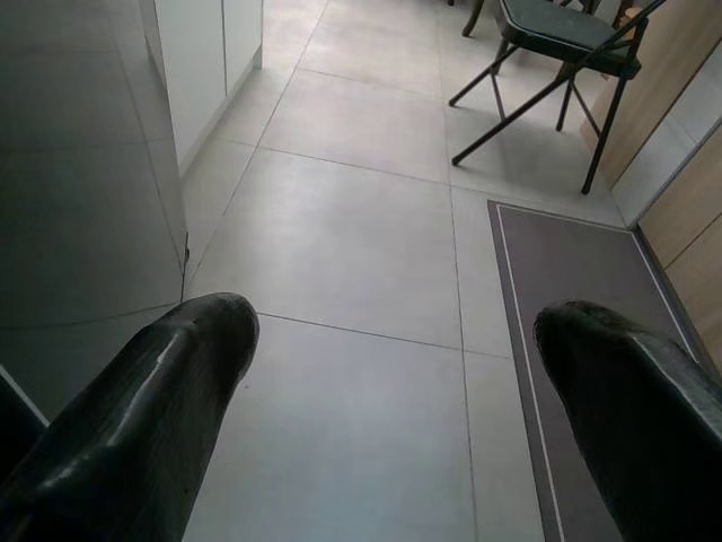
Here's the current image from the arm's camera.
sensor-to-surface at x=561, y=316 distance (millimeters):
92
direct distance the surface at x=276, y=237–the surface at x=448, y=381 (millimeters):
503
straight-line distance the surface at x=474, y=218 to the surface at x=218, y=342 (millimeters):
1216
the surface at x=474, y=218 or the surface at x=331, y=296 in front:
surface at x=331, y=296
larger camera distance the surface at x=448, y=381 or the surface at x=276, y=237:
surface at x=276, y=237
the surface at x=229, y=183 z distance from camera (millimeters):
1167
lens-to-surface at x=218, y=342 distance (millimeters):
82
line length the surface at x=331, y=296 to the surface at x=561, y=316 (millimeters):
908
